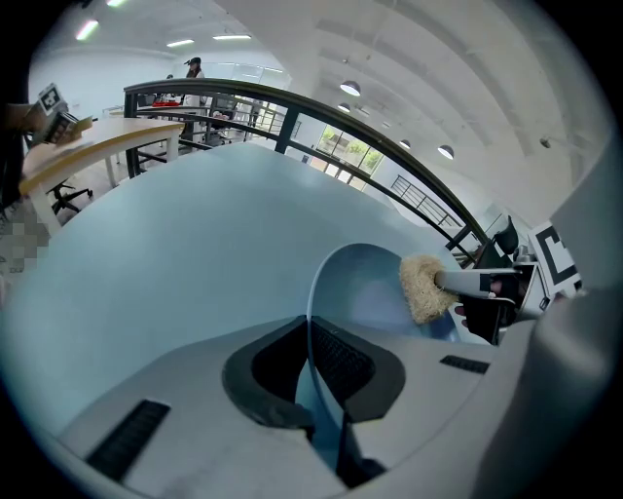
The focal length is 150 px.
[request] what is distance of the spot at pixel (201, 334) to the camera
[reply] 8.3 centimeters
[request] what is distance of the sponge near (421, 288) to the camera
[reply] 17.7 centimeters
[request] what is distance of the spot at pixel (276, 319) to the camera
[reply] 11.8 centimeters
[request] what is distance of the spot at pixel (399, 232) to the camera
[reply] 42.5 centimeters
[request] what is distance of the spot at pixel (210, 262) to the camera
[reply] 12.6 centimeters
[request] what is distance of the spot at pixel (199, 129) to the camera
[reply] 158.4 centimeters
